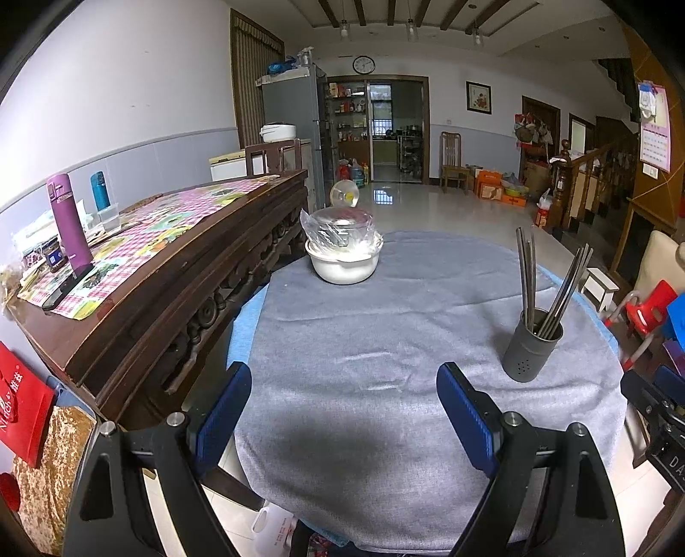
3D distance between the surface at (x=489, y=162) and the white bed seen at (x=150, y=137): no white bed in view
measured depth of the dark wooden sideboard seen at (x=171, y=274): 34.4 centimeters
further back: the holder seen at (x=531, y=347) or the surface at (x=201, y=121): the surface at (x=201, y=121)
